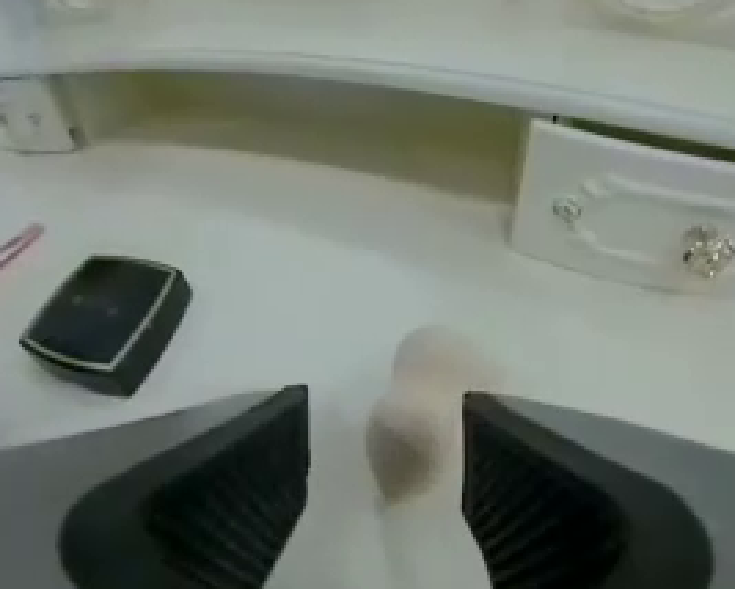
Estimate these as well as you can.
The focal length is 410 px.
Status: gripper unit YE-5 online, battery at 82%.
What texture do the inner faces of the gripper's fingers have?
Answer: They are ribbed with a row of parallel ridges.
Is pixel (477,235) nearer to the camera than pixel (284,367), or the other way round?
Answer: Going with pixel (284,367).
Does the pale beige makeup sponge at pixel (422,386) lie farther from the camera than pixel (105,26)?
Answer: No
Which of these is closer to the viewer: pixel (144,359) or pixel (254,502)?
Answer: I'd say pixel (254,502).
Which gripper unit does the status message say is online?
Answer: YE-5
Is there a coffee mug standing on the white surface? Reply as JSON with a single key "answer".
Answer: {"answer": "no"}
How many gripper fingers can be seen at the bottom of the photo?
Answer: Two
